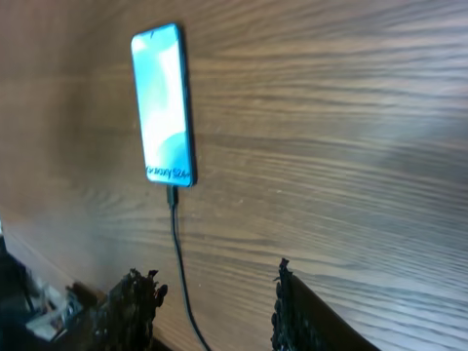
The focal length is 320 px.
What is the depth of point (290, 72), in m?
0.238
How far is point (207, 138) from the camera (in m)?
0.306
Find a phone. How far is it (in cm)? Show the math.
Pixel: (159, 66)
Edges: (155, 28), (172, 184)
Size in the image = sqrt((172 - 155)^2 + (184 - 28)^2) = 157 px
Real size ≈ 15.7 cm
Distance = focal length * real size / size in the image = 320 * 15.7 / 157 = 32.0 cm
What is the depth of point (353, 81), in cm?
21.2
